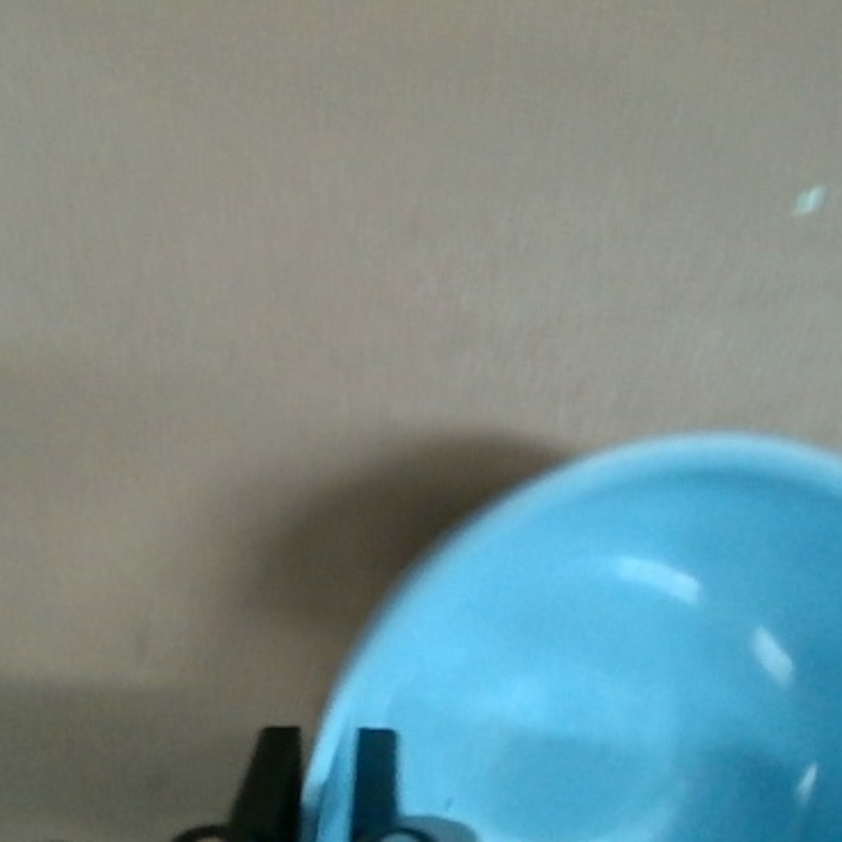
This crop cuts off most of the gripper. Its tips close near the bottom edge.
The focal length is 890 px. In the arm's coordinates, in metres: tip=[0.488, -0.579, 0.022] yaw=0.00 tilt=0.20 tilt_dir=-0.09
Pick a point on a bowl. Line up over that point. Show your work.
Bowl: pixel (719, 712)
Where the gripper would land: (326, 816)
Offset right in the picture ≈ 0.087 m
Offset up in the picture ≈ 0.008 m
Picture right, in the arm's axes = (cos(yaw), sin(yaw)) = (cos(0.00), sin(0.00)) = (1.000, 0.000)
Picture up, in the arm's axes = (-sin(yaw), cos(yaw)) = (0.000, 1.000)
Move = offset right × picture right + offset up × picture up = 0.087 × (1.000, 0.000) + 0.008 × (0.000, 1.000) = (0.087, 0.008) m
New position = tip + move = (0.488, -0.579) + (0.087, 0.008) = (0.575, -0.571) m
Length of the move = √(0.087² + 0.008²) = 0.087 m
Lined up to begin with (within 0.02 m)? 0.087 ≥ 0.02, so no
